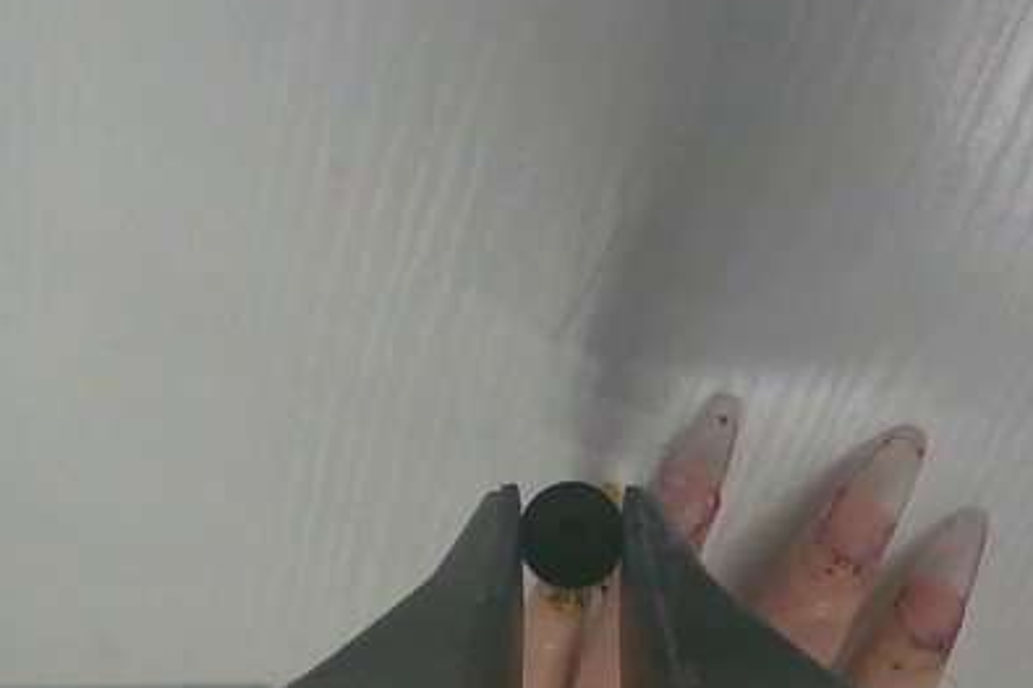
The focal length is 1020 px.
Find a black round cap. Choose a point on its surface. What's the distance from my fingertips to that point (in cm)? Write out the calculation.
Where the fingertips would meet: at (574, 510), depth ~ 14.9 cm
Black round cap: at (571, 521), depth ~ 13.7 cm
Forward = object depth - fingertip depth = 13.7 - 14.9 = -1.2 cm
Right of the fingertips ~ 0.0 cm
Down from the fingertips ~ 0.0 cm
Straight-line distance = sqrt(forward**2 + right**2 + down**2) = sqrt((-1.2)**2 + 0.0**2 + 0.0**2) = 1.2 cm
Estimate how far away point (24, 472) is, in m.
0.22
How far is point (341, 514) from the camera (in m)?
0.20
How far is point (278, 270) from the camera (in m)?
0.18
